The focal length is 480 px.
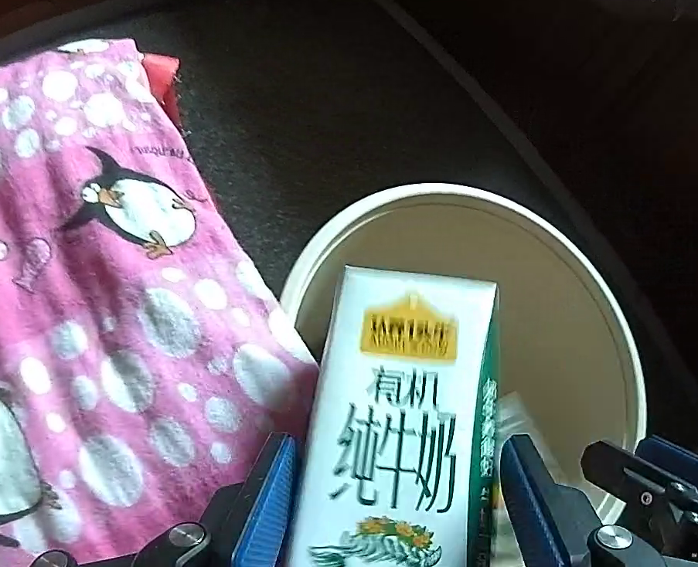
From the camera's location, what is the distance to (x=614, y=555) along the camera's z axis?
6.1 centimetres

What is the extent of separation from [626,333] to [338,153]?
725mm

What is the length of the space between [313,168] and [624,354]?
2.319 feet

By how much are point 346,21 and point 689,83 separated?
0.874 m

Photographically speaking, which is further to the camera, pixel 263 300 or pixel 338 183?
pixel 338 183

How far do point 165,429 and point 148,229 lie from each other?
0.072 meters

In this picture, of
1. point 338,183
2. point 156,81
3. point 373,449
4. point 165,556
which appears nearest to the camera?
point 165,556

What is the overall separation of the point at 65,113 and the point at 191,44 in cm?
98.1

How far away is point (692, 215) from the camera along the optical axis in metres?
0.733

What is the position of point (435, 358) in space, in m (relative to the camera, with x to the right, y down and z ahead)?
(0.021, 0.019, 0.116)

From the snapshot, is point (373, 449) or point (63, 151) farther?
point (63, 151)

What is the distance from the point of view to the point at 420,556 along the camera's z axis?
0.089 m

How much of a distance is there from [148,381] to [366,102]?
0.991 meters

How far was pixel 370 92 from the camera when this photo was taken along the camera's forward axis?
40.98 inches

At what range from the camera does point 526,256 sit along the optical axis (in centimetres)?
35.3

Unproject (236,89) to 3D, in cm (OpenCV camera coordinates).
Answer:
(-24.7, -42.1, 95.4)

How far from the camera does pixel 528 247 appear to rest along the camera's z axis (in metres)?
0.347

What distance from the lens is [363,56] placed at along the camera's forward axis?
110.2 cm

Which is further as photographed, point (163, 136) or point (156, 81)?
point (156, 81)

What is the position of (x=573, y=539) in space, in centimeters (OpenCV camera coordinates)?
(3.9, 4.5, 6.9)

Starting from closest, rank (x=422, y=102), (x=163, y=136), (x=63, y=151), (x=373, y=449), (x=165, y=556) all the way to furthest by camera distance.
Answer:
(x=165, y=556), (x=373, y=449), (x=63, y=151), (x=163, y=136), (x=422, y=102)

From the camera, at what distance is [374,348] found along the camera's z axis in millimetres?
118

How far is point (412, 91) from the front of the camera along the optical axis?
107.9 cm
